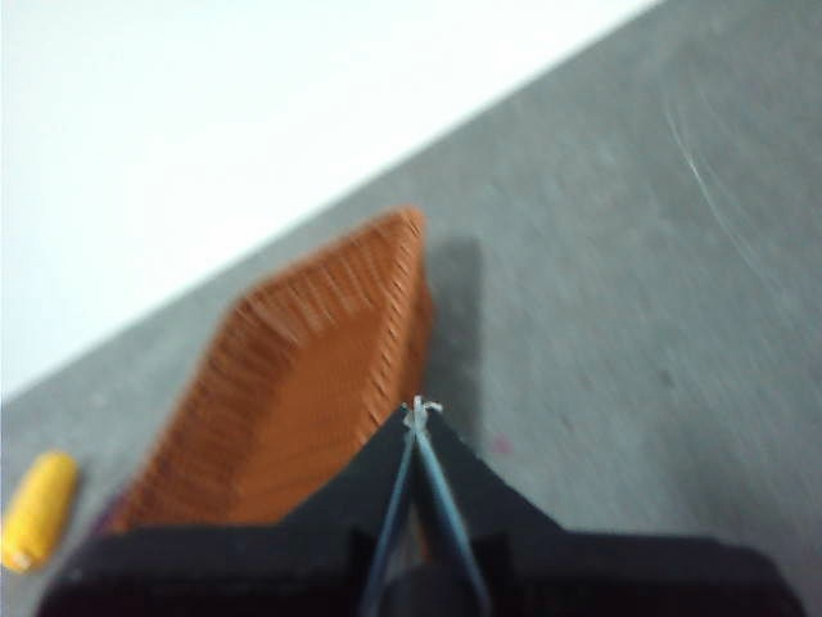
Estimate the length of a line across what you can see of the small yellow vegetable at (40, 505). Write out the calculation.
Physical size: about 12.2 cm
Endpoints: (14, 571), (62, 452)
Apparent size = sqrt((62 - 14)^2 + (571 - 452)^2) = 128 px
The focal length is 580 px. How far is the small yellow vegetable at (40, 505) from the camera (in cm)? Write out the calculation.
Distance = focal length * physical size / apparent size = 580 * 12.2 / 128 = 55.3 cm
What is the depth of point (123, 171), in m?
0.730
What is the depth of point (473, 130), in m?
0.694
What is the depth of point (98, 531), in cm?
48.8
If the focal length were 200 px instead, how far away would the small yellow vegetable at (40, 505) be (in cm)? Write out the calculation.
Distance = focal length * physical size / apparent size = 200 * 12.2 / 128 = 19.1 cm
